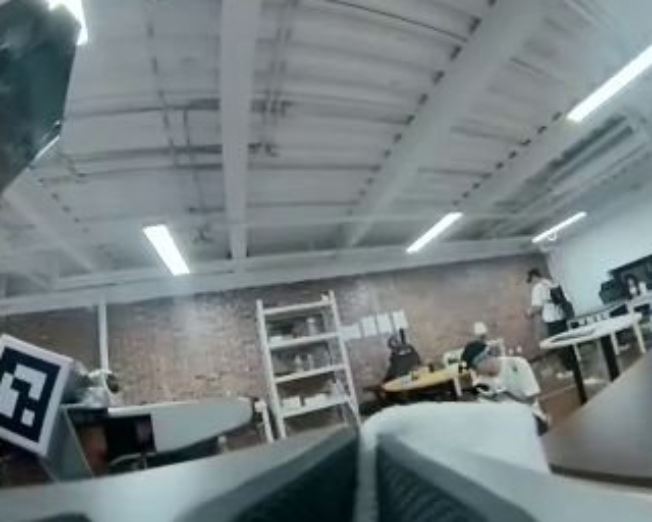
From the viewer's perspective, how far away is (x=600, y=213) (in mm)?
4050

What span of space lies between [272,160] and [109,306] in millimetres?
3180

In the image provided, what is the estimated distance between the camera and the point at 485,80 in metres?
1.866

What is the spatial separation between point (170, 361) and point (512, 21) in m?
4.991

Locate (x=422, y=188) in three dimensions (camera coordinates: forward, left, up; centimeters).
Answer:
(390.8, -127.8, 97.8)

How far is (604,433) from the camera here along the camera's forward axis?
21.03 inches

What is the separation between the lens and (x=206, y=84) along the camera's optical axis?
1.964 meters

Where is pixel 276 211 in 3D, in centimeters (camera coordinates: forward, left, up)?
(380.4, 62.3, 61.8)

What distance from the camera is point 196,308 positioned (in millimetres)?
4245

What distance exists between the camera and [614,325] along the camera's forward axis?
6.186 feet

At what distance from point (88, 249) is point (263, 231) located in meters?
2.232

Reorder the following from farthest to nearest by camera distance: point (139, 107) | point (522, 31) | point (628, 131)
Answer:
point (628, 131) → point (139, 107) → point (522, 31)

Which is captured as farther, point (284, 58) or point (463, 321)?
point (463, 321)

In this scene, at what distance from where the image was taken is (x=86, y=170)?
237.6 centimetres

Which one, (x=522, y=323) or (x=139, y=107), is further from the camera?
(x=522, y=323)

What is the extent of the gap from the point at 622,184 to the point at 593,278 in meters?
1.729

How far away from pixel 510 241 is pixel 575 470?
5.399 metres

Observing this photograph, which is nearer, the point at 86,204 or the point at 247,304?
the point at 86,204

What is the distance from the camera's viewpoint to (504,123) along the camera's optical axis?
2.775m

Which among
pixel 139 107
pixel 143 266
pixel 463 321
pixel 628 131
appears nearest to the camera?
pixel 139 107

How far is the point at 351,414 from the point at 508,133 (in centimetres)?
407.3

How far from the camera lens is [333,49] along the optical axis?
187.2cm

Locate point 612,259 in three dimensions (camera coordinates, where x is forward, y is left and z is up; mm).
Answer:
(3918, -4831, 40)
